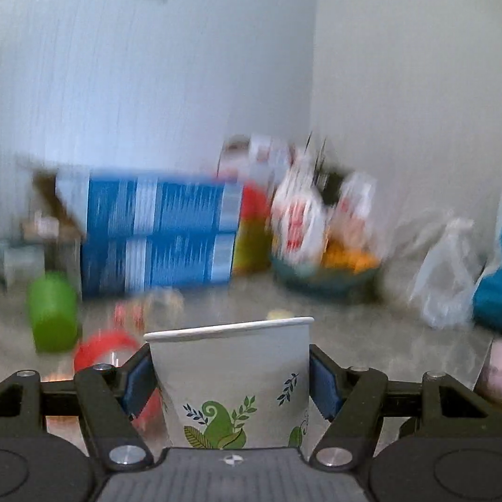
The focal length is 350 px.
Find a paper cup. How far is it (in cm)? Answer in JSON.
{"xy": [233, 384], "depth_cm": 11.8}
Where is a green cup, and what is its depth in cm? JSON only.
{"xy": [51, 297], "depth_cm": 37.9}
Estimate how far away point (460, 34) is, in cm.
68.3
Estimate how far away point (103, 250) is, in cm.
53.0
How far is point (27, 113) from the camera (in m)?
0.586
